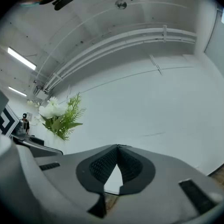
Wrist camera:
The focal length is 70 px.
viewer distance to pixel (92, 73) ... 192 cm
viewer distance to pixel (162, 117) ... 85 cm
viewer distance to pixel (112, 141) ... 106 cm
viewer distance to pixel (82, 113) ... 154 cm
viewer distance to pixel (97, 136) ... 120 cm
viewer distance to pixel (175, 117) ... 75 cm
